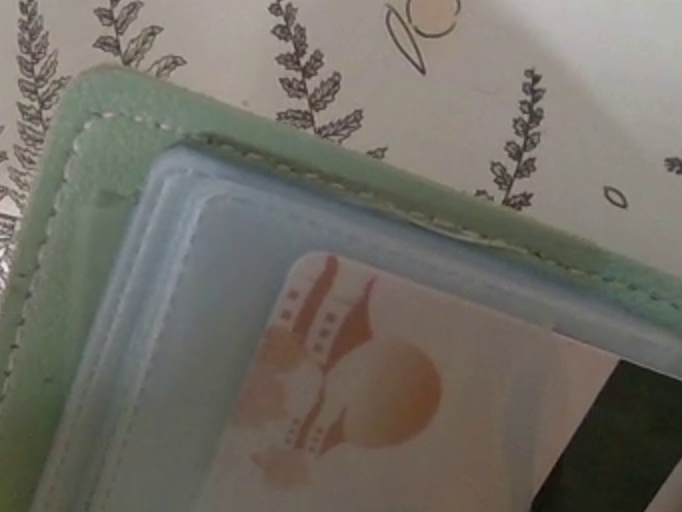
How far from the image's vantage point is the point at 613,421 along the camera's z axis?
0.086m

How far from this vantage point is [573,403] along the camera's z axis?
8.5 cm

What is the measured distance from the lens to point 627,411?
8.6cm

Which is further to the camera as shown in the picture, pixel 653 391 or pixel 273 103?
pixel 273 103

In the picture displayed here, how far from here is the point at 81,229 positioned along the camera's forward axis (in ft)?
0.244

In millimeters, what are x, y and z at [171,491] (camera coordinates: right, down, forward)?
(-19, 26, 83)

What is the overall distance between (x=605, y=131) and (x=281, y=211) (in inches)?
1.77

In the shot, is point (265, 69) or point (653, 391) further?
point (265, 69)

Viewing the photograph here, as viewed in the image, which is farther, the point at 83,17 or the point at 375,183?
the point at 83,17

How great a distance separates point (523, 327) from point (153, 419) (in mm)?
40

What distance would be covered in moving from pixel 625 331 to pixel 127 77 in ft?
0.183

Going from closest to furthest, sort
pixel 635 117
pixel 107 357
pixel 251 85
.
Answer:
pixel 107 357, pixel 635 117, pixel 251 85

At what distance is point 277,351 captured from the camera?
3.14 inches

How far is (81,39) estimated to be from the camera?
0.131 meters

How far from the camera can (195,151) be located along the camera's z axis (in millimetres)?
73

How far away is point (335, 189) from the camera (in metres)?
0.077

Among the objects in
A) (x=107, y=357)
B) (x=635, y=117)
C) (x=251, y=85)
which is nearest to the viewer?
(x=107, y=357)

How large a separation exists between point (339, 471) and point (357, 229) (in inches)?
1.07

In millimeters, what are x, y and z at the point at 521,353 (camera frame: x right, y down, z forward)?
(18, 10, 83)

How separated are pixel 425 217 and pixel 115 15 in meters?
0.075

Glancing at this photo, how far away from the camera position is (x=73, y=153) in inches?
2.85

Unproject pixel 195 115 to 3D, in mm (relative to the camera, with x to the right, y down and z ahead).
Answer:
(-14, -13, 74)
